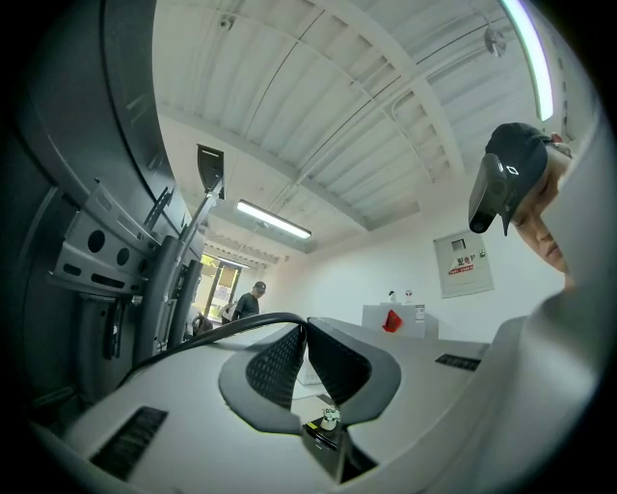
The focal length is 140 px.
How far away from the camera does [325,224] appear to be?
108.75 inches

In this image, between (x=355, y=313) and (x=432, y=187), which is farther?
(x=355, y=313)

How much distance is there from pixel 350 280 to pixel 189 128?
3.081 m

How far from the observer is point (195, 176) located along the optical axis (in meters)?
1.976

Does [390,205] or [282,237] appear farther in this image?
[282,237]

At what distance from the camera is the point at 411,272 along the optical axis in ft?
5.242

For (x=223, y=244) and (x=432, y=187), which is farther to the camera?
(x=223, y=244)

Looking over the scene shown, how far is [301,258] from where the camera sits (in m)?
3.892

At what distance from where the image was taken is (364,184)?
176.5 centimetres

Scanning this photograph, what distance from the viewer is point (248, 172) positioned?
73.60 inches

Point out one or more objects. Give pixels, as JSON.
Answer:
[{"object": "screen", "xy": [68, 116]}, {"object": "bracket", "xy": [97, 256]}]

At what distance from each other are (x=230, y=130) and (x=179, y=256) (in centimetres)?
176.5

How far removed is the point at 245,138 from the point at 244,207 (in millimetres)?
889

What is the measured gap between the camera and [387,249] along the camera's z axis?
6.633 ft

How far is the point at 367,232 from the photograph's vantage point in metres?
2.428

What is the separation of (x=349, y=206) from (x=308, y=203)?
0.661 m

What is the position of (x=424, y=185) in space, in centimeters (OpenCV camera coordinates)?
(155.2, -74.4, 151.7)

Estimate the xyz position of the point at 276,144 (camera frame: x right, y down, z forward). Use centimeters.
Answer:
(-33.6, -112.1, 145.5)
